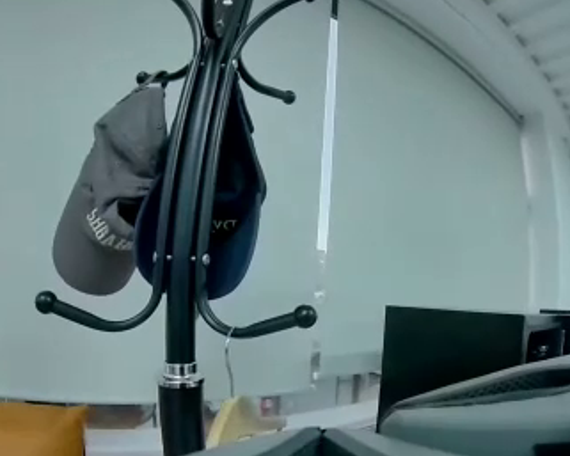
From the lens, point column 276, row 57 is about ninety-four centimetres away.
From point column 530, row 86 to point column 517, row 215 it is one hundred three centimetres.
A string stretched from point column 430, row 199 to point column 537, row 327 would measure eighty-two centimetres.
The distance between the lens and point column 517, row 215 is one hundred forty-six centimetres.
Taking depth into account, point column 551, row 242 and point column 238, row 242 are two hundred eighteen centimetres apart.
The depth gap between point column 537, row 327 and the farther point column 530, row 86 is one hundred thirteen centimetres.
